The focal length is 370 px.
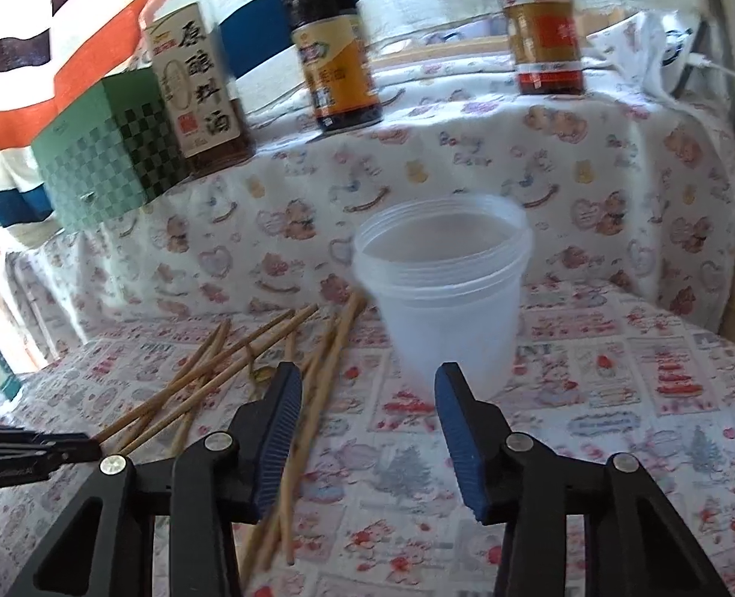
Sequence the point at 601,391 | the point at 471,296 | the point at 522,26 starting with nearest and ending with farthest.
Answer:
the point at 471,296, the point at 601,391, the point at 522,26

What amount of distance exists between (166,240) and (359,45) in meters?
0.261

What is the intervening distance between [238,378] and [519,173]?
27.1cm

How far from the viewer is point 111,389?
0.991 ft

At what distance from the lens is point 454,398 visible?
0.303 feet

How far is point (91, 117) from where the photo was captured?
0.789 ft

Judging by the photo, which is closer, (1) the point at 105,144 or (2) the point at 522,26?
(2) the point at 522,26

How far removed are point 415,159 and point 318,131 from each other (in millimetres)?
120

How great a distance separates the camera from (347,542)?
15.3cm

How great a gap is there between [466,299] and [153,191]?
0.984ft

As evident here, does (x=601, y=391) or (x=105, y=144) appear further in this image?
(x=105, y=144)

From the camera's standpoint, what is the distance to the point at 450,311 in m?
0.168

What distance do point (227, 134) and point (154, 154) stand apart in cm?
8.2

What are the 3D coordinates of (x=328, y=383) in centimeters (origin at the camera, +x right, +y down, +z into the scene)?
(-2.7, 5.9, 25.0)

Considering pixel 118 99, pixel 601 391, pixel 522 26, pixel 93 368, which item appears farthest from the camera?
pixel 93 368

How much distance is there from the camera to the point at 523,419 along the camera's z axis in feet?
0.628

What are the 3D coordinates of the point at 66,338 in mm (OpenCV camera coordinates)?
(-523, 80, 483)

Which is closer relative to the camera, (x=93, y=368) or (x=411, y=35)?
(x=411, y=35)

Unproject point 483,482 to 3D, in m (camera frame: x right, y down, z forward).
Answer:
(0.023, 0.037, 0.064)

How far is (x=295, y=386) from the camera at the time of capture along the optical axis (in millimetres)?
103

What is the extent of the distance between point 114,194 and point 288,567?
1.139 ft

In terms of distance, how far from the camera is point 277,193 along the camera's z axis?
289 millimetres

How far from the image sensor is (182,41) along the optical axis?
0.763ft
